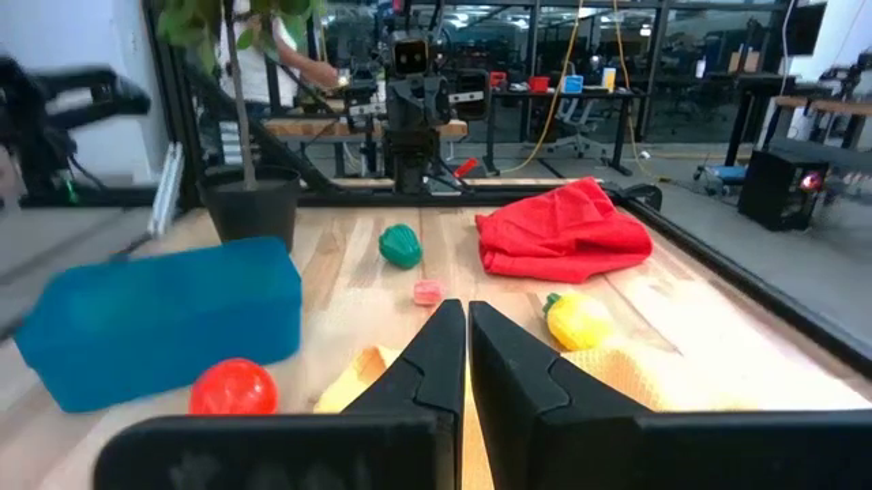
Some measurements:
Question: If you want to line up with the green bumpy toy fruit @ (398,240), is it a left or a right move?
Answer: Left

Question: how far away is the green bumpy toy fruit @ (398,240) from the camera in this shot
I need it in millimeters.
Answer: 523 millimetres

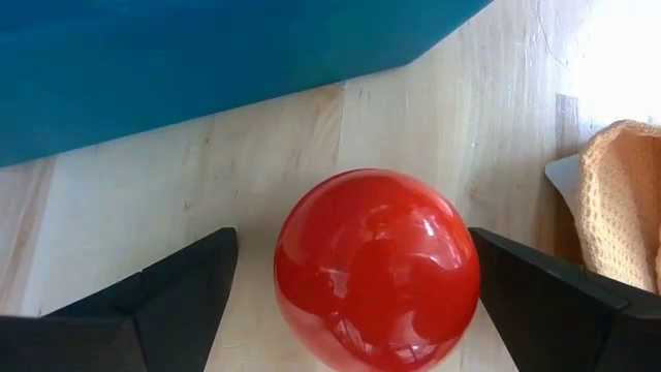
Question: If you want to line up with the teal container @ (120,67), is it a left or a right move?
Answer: Left

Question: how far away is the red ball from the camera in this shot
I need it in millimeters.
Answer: 76 millimetres

